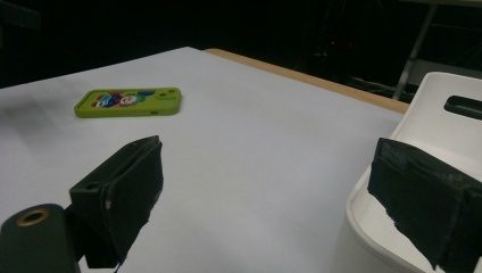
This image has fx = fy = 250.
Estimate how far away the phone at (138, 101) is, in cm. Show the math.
Actual size ≈ 15.2 cm
Edge pixels: (77, 104), (179, 100)
Size in pixels = √((179 − 77)² + (104 − 100)²) = 102 px
Depth = focal length × actual size / size in pixels = 250 × 15.2 / 102 = 37.3 cm
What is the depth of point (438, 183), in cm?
6.4
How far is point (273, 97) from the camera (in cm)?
43.4
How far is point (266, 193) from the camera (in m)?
0.248
